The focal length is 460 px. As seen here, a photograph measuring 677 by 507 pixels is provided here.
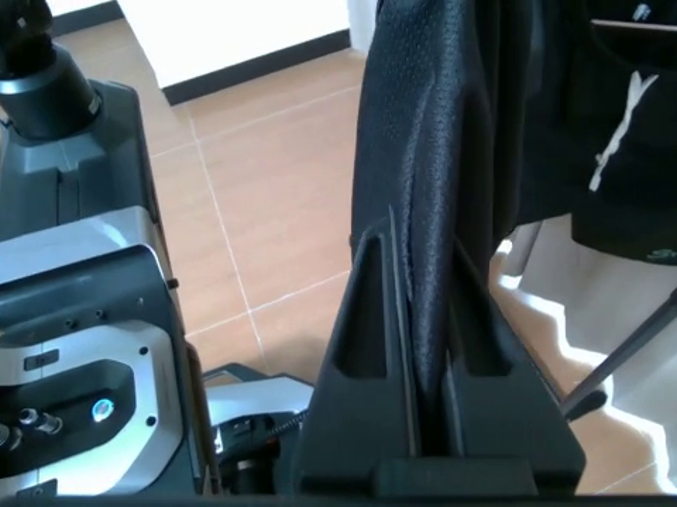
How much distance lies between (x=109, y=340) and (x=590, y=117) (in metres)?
0.527

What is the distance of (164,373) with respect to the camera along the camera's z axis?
38.0 cm

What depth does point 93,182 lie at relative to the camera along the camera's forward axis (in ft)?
1.544

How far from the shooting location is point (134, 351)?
38.5 cm

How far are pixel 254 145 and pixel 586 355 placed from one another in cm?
132.2

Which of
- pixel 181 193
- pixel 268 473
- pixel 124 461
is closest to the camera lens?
pixel 124 461

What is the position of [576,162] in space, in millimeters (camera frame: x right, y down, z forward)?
(291, -112, 533)

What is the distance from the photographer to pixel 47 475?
0.340 m

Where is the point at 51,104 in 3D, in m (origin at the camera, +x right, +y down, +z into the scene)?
(-0.279, -0.146, 0.462)

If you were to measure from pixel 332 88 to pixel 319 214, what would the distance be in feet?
2.198

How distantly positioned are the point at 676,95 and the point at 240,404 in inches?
35.14

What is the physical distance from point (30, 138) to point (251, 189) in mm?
1136

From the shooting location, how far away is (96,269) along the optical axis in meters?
0.433

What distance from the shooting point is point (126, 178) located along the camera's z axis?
47.8 cm

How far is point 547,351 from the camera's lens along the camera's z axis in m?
1.210

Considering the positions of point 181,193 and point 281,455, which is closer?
point 281,455

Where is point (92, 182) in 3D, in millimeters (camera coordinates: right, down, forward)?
(-245, -71, 470)

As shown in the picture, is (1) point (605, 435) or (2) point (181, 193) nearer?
(1) point (605, 435)

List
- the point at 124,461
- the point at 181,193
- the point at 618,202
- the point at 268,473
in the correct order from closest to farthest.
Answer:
1. the point at 124,461
2. the point at 618,202
3. the point at 268,473
4. the point at 181,193

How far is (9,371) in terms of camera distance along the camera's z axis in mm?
380

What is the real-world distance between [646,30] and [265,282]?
116.2cm

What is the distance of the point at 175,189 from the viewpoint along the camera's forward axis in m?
1.664

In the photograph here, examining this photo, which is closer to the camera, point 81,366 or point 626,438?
point 81,366
